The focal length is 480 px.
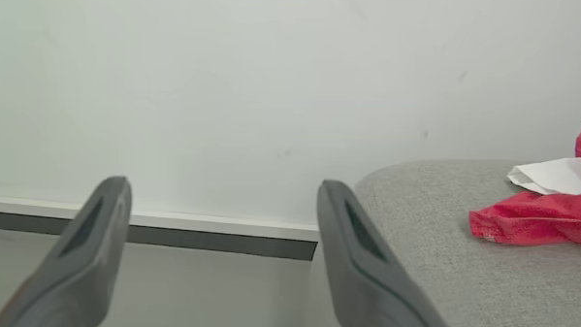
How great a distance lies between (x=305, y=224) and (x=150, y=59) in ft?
1.204

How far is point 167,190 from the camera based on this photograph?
2.534ft

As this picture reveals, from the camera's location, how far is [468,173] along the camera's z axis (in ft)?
1.460

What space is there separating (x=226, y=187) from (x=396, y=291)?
700mm

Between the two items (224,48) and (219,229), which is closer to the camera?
(224,48)

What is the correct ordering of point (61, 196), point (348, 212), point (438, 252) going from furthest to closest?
point (61, 196)
point (438, 252)
point (348, 212)

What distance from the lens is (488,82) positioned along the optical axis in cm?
68.3

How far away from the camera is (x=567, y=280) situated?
1.031 ft

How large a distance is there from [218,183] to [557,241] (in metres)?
0.517

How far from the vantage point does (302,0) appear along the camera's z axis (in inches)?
24.71

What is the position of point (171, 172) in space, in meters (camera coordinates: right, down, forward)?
(-0.197, 0.014, 0.753)

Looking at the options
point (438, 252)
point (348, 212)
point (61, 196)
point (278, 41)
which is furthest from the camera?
point (61, 196)

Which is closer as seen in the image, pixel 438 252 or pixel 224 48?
pixel 438 252

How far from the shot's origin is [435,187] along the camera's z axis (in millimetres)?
426

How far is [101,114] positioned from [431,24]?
1.614ft

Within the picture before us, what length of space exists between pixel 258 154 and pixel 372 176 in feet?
0.931

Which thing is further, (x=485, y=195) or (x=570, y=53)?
(x=570, y=53)

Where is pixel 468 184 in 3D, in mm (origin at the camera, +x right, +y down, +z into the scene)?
(150, 18, 423)

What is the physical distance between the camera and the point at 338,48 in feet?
2.158

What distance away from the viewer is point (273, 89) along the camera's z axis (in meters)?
0.686

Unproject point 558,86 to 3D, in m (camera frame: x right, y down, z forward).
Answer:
(0.363, -0.105, 0.687)

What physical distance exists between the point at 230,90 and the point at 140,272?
1.132 ft

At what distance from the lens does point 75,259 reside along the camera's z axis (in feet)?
0.255
